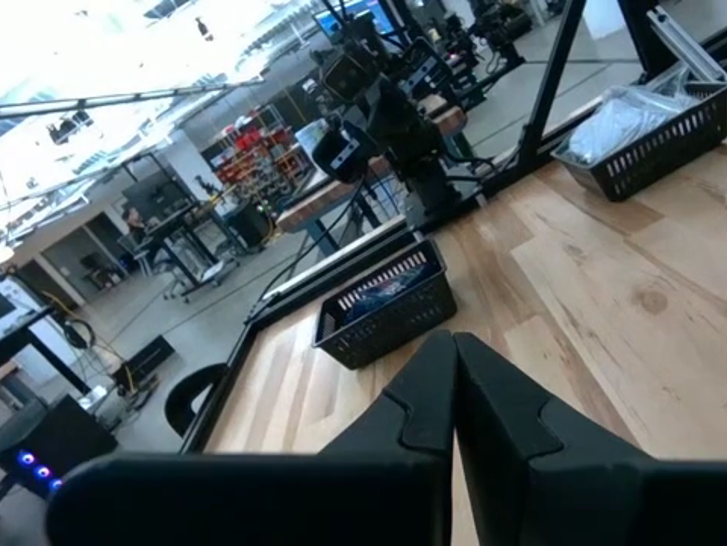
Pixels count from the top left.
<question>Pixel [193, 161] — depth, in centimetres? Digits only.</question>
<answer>559.0</answer>
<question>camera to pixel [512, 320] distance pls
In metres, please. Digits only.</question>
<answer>0.426</answer>
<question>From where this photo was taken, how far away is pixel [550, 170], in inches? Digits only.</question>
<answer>26.6</answer>
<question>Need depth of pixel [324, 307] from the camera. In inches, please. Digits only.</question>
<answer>23.0</answer>
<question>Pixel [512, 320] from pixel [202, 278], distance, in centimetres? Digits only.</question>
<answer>630.0</answer>
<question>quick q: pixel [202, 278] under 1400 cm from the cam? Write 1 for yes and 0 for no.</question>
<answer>1</answer>
